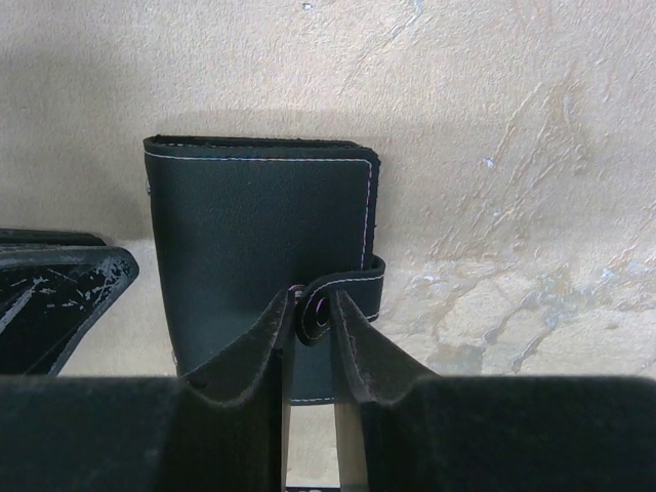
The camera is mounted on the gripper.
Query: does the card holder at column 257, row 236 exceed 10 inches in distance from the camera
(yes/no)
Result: no
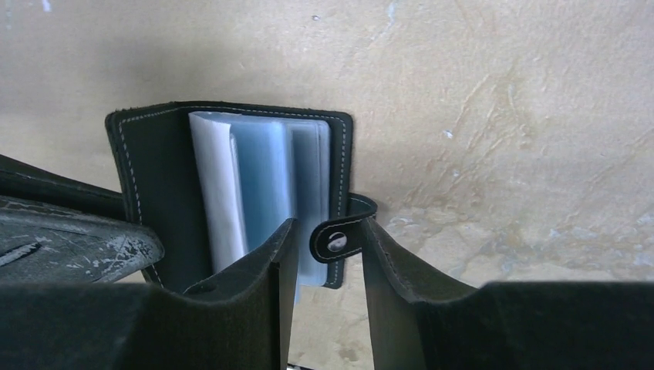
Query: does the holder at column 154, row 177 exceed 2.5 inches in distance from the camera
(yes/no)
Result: yes
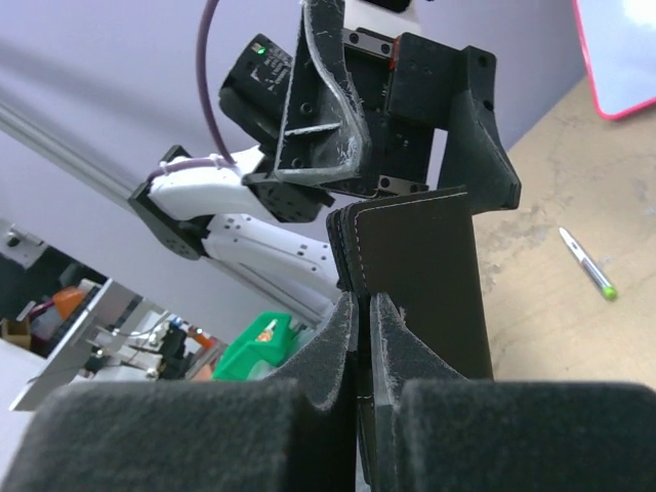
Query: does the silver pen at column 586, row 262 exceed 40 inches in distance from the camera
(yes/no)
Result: no
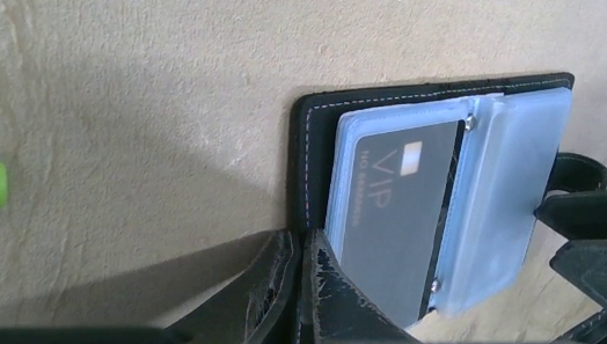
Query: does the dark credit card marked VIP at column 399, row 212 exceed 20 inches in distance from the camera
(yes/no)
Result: no
